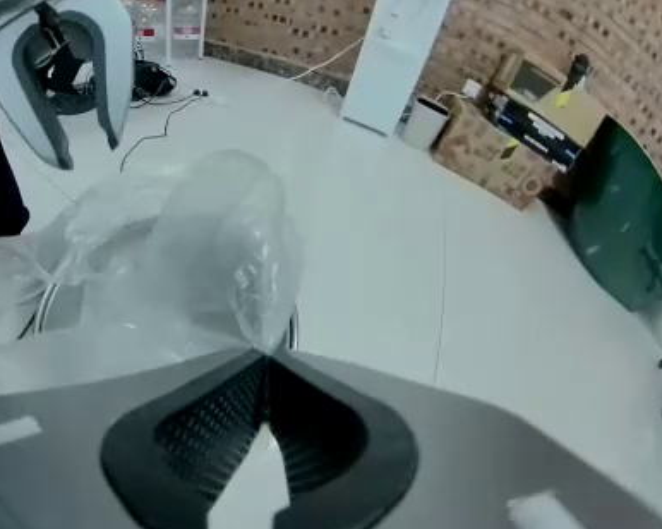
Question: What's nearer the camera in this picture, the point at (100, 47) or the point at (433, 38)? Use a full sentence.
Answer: When the point at (100, 47) and the point at (433, 38) are compared by distance to the camera, the closer is the point at (100, 47).

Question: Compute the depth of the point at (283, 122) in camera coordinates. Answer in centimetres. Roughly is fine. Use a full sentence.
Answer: The depth of the point at (283, 122) is 105 cm.

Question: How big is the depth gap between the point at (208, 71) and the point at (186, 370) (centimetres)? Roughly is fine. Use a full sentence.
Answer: The camera's distance to the point at (208, 71) is greater than its distance to the point at (186, 370) by 115 cm.

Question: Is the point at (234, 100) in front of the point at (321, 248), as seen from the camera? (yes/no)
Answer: No.

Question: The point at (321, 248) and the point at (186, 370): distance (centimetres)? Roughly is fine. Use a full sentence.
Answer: From the point at (321, 248) to the point at (186, 370) it is 63 cm.

